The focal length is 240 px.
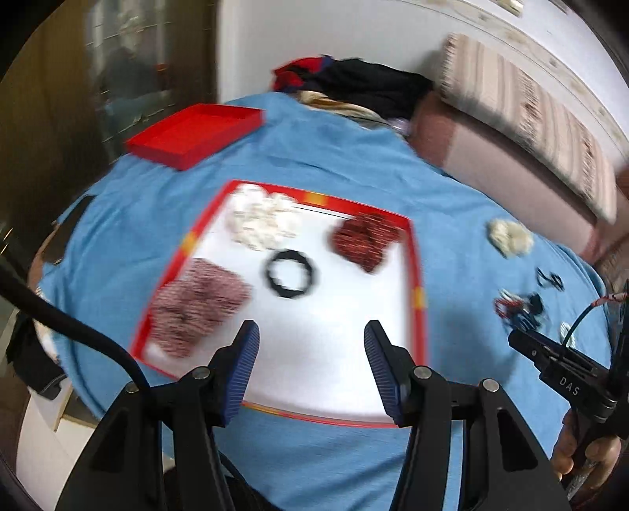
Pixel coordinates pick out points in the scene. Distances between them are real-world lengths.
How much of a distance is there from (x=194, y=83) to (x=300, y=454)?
45.14 inches

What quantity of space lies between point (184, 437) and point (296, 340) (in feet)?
0.571

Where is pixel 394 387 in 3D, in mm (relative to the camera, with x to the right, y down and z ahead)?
(28, 43, 72)

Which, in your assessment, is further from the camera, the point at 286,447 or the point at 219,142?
the point at 219,142

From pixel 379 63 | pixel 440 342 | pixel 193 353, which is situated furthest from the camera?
pixel 379 63

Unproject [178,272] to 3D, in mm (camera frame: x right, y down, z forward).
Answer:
(-141, 10, 225)

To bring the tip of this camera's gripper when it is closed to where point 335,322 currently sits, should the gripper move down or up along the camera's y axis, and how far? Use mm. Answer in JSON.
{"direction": "down", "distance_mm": 25}

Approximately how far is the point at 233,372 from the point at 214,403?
0.015m

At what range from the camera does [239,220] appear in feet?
0.832

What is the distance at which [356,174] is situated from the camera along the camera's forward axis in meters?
0.413

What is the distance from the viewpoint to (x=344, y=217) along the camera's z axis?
32.7cm

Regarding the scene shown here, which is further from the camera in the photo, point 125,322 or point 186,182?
point 186,182

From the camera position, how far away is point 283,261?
267mm

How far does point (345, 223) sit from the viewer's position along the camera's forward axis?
0.896 feet

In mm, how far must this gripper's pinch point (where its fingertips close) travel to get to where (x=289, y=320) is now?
101

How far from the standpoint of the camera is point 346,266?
277 mm

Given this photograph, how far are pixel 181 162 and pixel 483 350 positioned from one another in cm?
52.6

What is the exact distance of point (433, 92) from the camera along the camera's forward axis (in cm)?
50.3

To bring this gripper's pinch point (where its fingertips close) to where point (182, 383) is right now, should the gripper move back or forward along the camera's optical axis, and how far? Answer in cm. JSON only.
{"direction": "back", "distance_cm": 6.4}

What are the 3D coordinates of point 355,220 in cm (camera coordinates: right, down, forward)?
(4.9, -4.8, 27.2)

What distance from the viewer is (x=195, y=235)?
0.818 feet

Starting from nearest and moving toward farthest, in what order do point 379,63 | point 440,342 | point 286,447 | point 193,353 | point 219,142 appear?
point 286,447
point 193,353
point 440,342
point 219,142
point 379,63

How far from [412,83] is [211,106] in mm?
581

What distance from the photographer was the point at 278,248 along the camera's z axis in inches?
10.69

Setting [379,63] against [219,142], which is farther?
[379,63]

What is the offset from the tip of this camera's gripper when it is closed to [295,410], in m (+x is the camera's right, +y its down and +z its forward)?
(-0.014, 0.091, 0.048)

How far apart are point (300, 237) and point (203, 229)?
11.9cm
